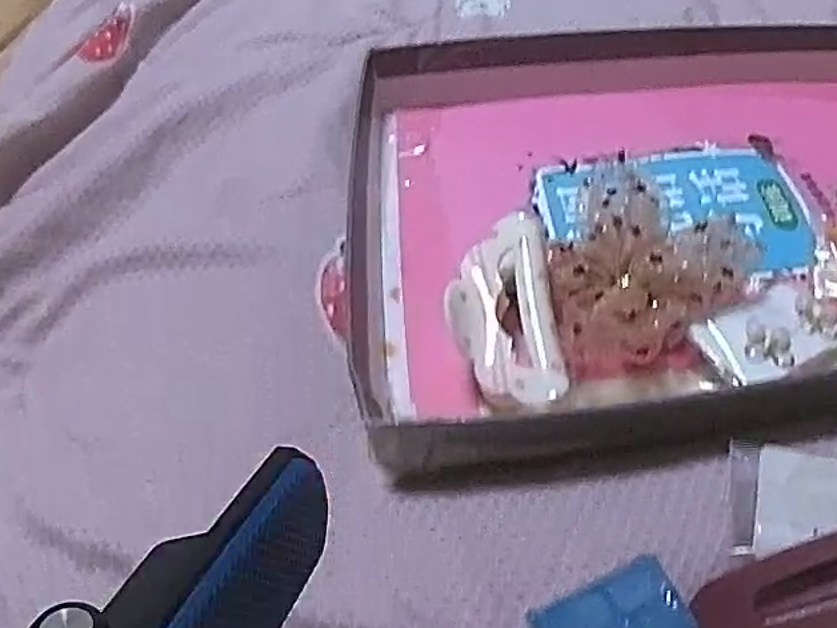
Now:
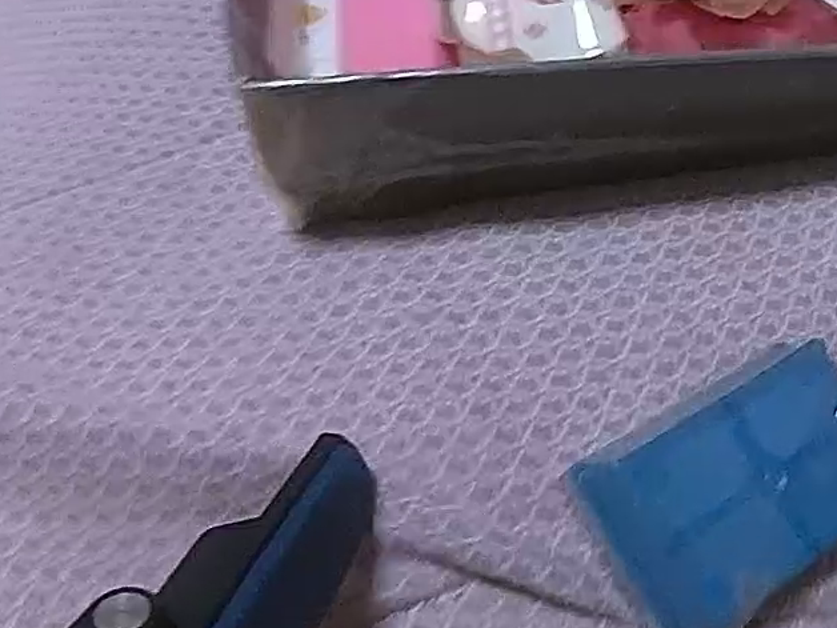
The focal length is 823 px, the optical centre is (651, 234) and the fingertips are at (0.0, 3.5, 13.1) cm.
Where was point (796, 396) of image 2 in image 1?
[637, 582]
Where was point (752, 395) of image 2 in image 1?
[616, 583]
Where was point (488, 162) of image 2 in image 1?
[498, 455]
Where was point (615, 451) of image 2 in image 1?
[546, 606]
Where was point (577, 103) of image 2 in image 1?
[545, 428]
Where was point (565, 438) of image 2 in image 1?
[531, 599]
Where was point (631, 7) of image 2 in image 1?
[575, 365]
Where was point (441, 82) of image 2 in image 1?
[468, 424]
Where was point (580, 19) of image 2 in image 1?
[545, 378]
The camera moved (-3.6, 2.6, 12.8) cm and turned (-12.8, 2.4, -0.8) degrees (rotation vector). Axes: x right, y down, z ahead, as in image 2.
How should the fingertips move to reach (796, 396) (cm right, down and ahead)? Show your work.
Match in image 1: (637, 582)
Lens distortion: significant, but it mostly cancels in the depth
With the camera's turn undone = (637, 582) rotated by (12.8, -2.4, 0.8) degrees = (601, 381)
Parallax in x = 601 - 796 = -195 px
Pixels from centre = 601 - 651 = -50 px
Depth = (focal length * move right - pixels from centre * move ahead) / parallax = (823 * (-3.6) - (-50) * 12.8) / (-195) = (-2962.8 - (-640)) / (-195) = -2322.8 / (-195) = 11.9 cm
Right of the camera = (x - centre x) * depth / focal length = (796 - 651) * 11.9 / 823 = 2.1 cm
Down from the camera = (y - centre y) * depth / focal length = (396 - 234) * 11.9 / 823 = 2.3 cm
From the fingertips = (right, down, depth) - fingertips = (2.1, 2.3, 11.9) - (0.0, 3.5, 13.1) = (2.1, -1.2, -1.2) cm
Is that point where the fingertips would close? maybe
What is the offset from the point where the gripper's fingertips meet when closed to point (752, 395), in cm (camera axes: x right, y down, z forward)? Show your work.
Match in image 1: (616, 583)
Lens distortion: significant, but it mostly cancels in the depth
With the camera's turn undone = (616, 583) rotated by (12.8, -2.4, 0.8) degrees = (581, 382)
Parallax in x = 581 - 752 = -171 px
Pixels from centre = 581 - 651 = -70 px
Depth = (focal length * move right - pixels from centre * move ahead) / parallax = (823 * (-3.6) - (-70) * 12.8) / (-171) = (-2962.8 - (-896)) / (-171) = -2066.8 / (-171) = 12.1 cm
Right of the camera = (x - centre x) * depth / focal length = (752 - 651) * 12.1 / 823 = 1.5 cm
Down from the camera = (y - centre y) * depth / focal length = (395 - 234) * 12.1 / 823 = 2.4 cm
From the fingertips = (right, down, depth) - fingertips = (1.5, 2.4, 12.1) - (0.0, 3.5, 13.1) = (1.5, -1.1, -1.0) cm
Is that point where the fingertips would close? maybe
